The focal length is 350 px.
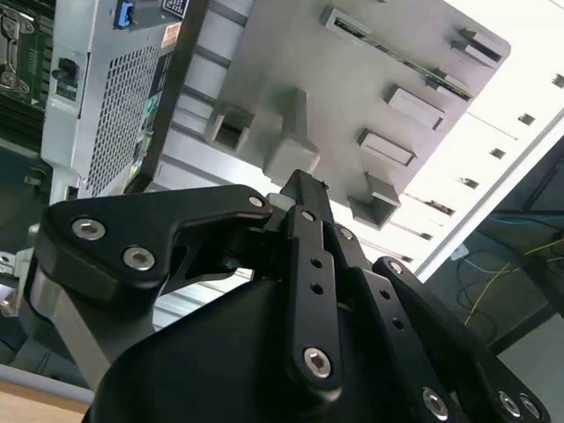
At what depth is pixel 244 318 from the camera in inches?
3.03

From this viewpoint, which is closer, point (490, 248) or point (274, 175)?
point (274, 175)

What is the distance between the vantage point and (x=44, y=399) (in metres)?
0.854

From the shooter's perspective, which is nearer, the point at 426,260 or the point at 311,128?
the point at 311,128

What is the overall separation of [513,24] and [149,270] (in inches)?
14.22

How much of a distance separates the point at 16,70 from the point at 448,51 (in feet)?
1.267

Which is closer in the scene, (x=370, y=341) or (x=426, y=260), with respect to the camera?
(x=370, y=341)

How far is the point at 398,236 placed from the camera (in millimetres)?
419

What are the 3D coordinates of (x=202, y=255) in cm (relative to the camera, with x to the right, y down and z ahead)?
(-2.4, 1.4, 10.8)

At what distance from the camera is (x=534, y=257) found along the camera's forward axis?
1375mm

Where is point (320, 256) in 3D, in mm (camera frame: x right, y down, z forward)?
(11, 14, 100)

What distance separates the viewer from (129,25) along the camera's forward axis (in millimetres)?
188

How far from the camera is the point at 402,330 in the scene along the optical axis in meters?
0.084

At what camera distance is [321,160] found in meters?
0.363

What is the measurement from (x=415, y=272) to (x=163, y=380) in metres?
0.439

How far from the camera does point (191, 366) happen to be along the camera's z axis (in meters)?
0.061

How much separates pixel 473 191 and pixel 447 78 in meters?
0.148
